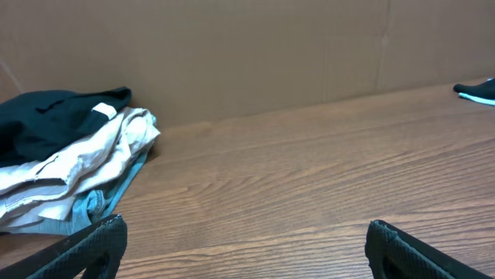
For avoiding the black garment seen at [49, 117], which lateral direction is correct for the gripper? right
Is it true that advancing the gripper 500 mm would make its fingertips undershoot the black garment seen at [49, 117]? (Y/N) N
Does a forward move of 110 mm take the gripper's fingertips past the white garment seen at [90, 163]? (Y/N) N
Need to move the gripper toward the white garment seen at [90, 163] — which way sideways should it go? left
Assuming the black garment seen at [49, 117] stays put, should the white garment seen at [90, 163] be carried down or up in the picture to reach it? up
